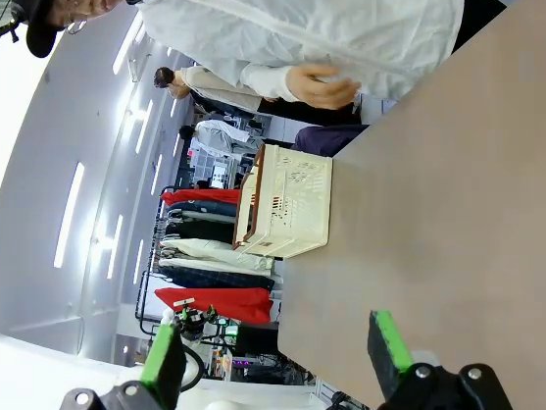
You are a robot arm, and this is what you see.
Operator: Which is further into the scene, the surface at (145, 185) or the surface at (0, 237)?
Robot: surface at (145, 185)
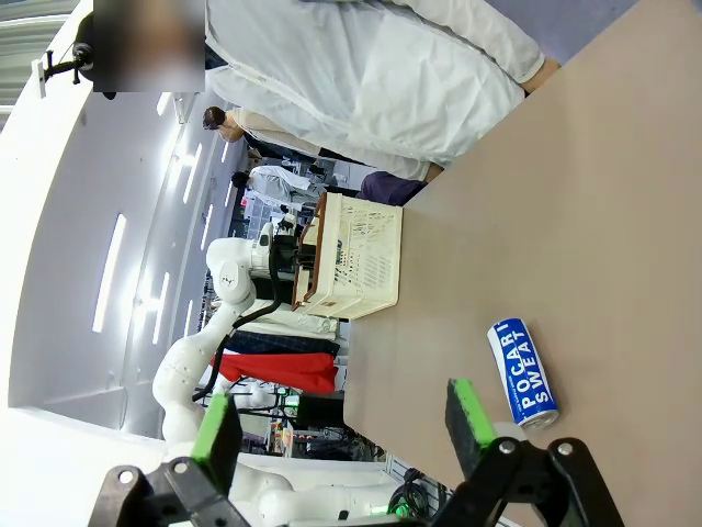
Operator: Which is further into the scene, the surface at (140, 100) or the surface at (381, 62)?
Robot: surface at (140, 100)
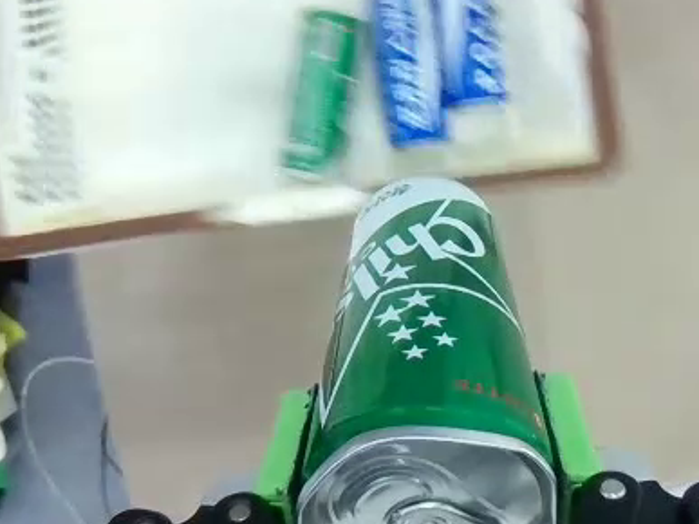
Operator: Which is further into the scene, the surface at (533, 300) or the surface at (479, 69)?
Robot: surface at (533, 300)
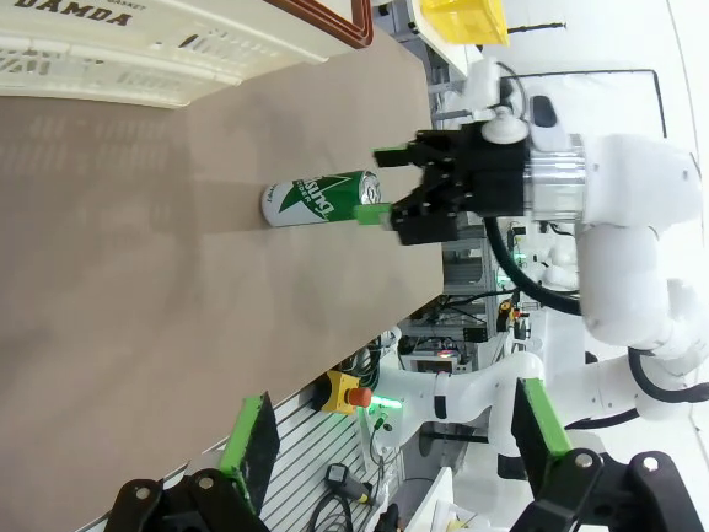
Operator: Which is further into the scene, the surface at (92, 148) or the surface at (417, 304)?
Robot: surface at (417, 304)
